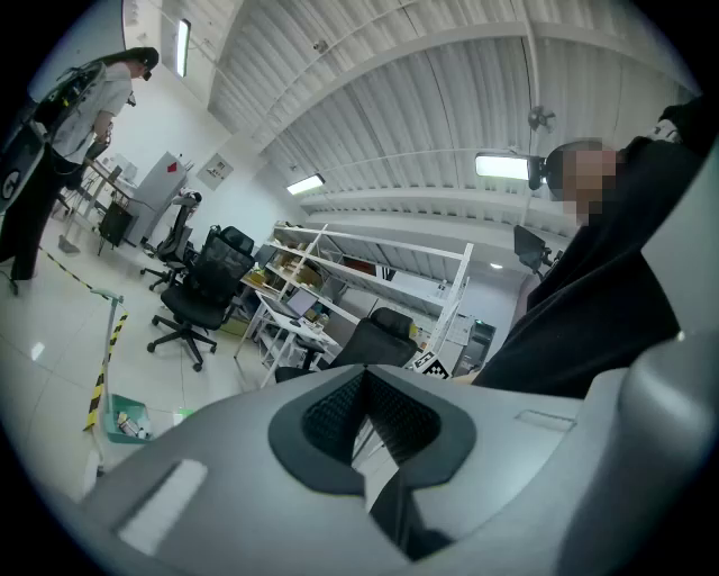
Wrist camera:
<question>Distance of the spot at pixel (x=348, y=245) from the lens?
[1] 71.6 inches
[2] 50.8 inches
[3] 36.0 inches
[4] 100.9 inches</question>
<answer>4</answer>
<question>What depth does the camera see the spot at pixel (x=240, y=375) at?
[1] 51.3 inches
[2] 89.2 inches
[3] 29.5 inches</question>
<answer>1</answer>
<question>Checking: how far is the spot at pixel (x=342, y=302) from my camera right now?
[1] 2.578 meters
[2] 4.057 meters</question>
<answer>2</answer>
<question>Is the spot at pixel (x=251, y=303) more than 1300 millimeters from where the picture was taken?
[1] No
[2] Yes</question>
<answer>2</answer>
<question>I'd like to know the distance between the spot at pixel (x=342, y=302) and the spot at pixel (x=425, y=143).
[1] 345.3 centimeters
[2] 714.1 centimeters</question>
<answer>1</answer>
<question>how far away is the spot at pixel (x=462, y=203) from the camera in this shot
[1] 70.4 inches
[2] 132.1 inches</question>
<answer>1</answer>
